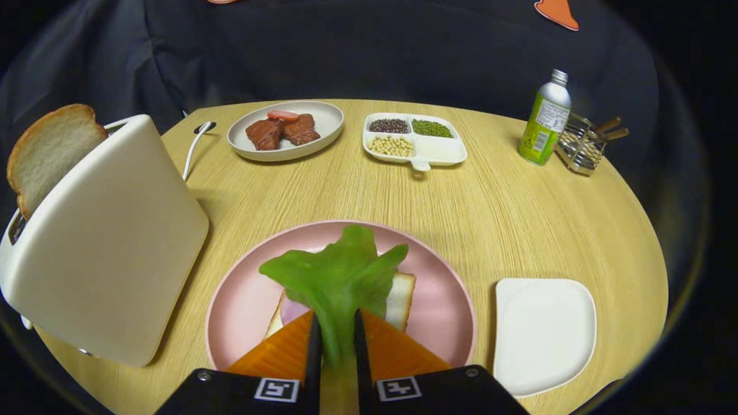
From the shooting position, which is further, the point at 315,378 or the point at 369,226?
the point at 369,226

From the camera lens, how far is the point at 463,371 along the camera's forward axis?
0.221 feet

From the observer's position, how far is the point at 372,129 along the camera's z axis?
1.347ft

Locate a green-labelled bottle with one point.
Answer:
(545,119)

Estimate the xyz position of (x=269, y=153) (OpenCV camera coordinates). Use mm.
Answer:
(-134, -86, 321)

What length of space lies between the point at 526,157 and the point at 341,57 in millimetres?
506

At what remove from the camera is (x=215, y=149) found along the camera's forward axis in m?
0.387

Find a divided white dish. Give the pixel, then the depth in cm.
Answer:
(443, 151), 36.0 cm

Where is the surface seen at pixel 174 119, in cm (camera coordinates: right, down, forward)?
(-67.4, -37.0, 65.0)

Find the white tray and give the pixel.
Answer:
[543, 333]

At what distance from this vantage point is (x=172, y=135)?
0.449 meters

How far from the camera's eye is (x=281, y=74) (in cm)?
60.1

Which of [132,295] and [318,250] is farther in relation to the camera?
[318,250]

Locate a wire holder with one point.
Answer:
(582,143)

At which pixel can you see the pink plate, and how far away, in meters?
(438, 309), 0.185 meters

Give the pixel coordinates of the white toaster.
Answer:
(105,248)

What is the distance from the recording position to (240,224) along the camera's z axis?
0.258m

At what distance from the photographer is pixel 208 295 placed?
187 mm

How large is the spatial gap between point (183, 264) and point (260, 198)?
13.7cm

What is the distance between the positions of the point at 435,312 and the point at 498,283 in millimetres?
69

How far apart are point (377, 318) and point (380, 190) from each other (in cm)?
20.3

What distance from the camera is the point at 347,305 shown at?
0.140 metres

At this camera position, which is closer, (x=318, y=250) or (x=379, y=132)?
(x=318, y=250)
